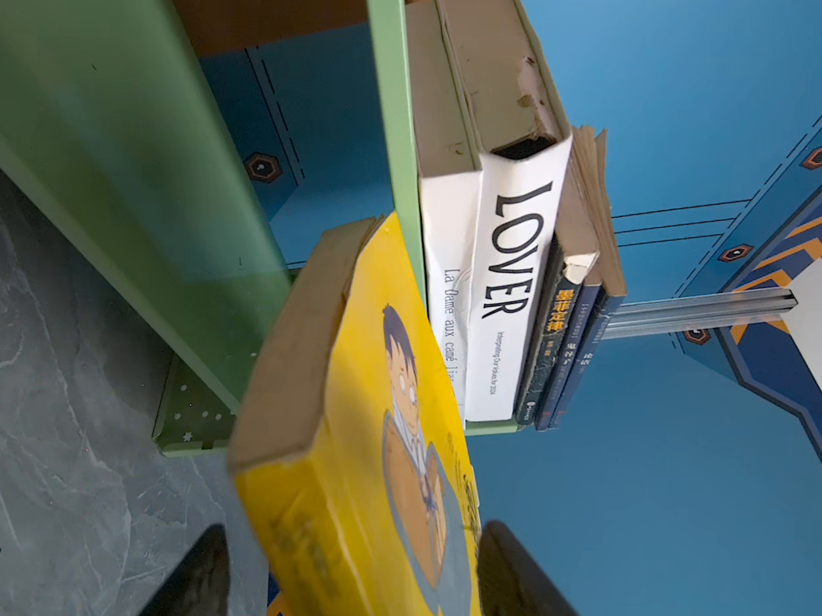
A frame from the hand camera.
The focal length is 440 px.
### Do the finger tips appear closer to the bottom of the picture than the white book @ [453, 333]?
Yes.

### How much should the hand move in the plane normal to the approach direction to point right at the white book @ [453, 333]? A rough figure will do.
Go 0.06 m right and 0.05 m down.

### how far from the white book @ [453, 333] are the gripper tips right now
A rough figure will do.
0.19 m in a straight line.

